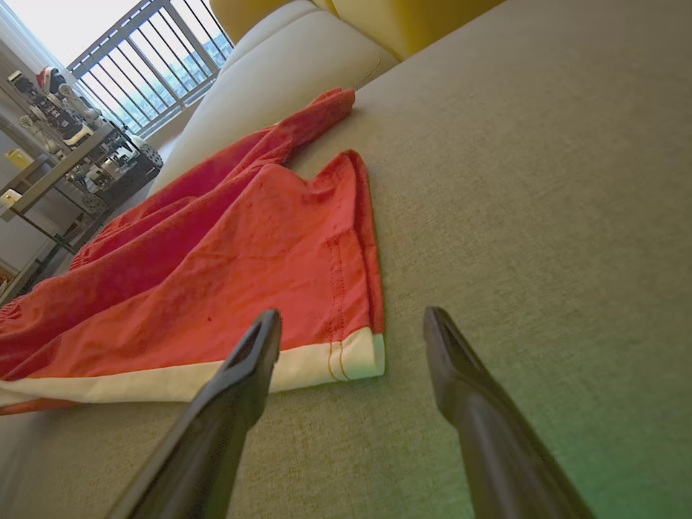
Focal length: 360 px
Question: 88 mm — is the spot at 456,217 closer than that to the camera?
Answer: no

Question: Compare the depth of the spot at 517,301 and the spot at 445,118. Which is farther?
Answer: the spot at 445,118

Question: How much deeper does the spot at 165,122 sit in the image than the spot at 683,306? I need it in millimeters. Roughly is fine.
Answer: 3080 mm

